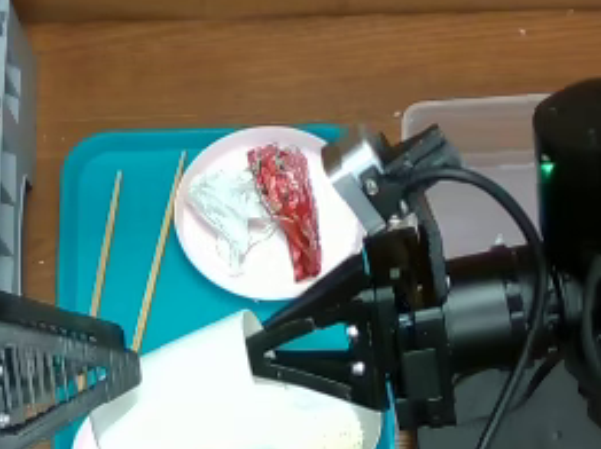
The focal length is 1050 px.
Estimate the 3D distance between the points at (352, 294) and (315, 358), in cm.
5.2
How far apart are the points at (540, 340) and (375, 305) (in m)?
0.080
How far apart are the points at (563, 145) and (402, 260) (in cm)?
10.0
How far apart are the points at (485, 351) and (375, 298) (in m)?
0.060
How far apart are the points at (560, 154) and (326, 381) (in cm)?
15.7
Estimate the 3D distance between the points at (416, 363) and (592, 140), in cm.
13.4
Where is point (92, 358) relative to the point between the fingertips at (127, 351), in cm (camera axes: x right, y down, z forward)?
-0.9, 0.4, -5.7
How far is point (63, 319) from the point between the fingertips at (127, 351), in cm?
5.8
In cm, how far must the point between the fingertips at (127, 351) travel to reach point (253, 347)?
6.4
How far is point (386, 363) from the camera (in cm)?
50.5
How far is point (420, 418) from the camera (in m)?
0.494
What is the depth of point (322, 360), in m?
0.536
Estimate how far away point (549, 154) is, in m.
0.444
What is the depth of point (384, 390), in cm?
51.3
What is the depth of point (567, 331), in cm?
49.0
